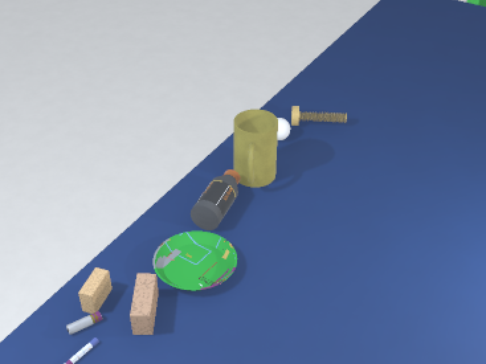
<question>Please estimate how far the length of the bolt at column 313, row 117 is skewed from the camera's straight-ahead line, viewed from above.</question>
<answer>86°.</answer>
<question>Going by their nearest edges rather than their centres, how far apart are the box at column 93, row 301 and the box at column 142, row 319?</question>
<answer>43 mm.</answer>
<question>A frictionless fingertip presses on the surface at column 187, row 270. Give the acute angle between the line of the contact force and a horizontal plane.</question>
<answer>90°.</answer>
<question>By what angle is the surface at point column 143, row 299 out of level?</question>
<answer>0°.</answer>
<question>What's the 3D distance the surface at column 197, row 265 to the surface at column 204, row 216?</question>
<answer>92 mm.</answer>
